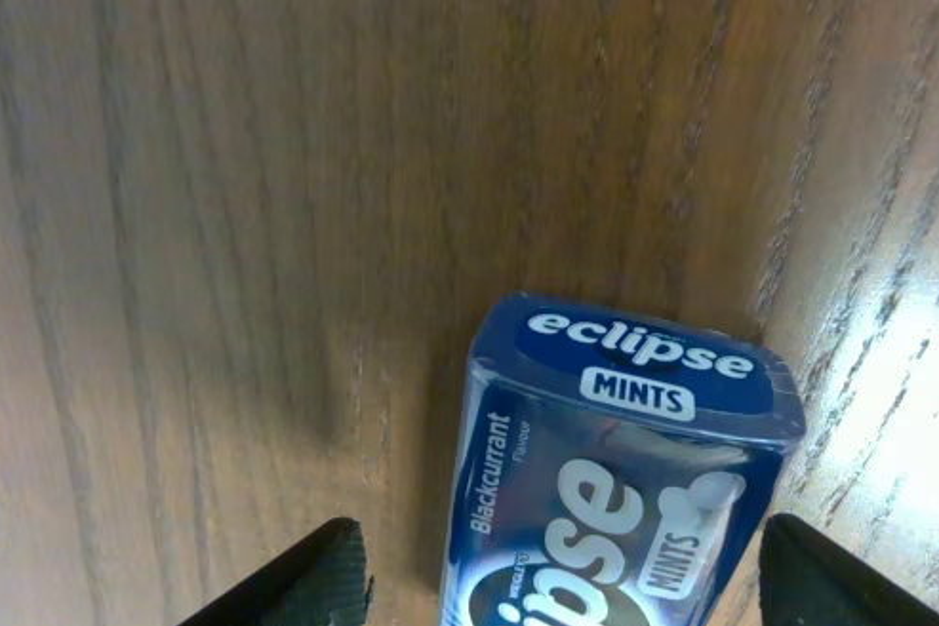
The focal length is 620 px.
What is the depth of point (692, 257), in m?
0.081
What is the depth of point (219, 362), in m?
0.105
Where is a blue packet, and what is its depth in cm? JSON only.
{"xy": [633, 419], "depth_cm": 6.7}
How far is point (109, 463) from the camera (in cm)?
12.4
